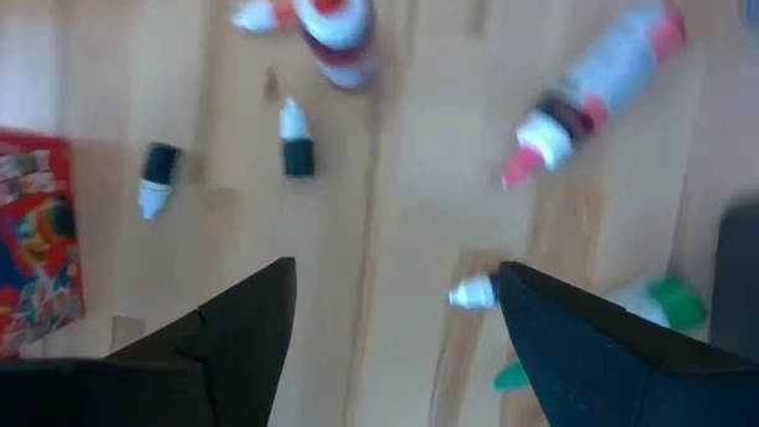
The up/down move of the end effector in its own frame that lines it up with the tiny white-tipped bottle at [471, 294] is 7.8 centimetres down.
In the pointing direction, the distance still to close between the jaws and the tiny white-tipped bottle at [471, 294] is 11.5 centimetres.
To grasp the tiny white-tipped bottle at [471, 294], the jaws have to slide right.
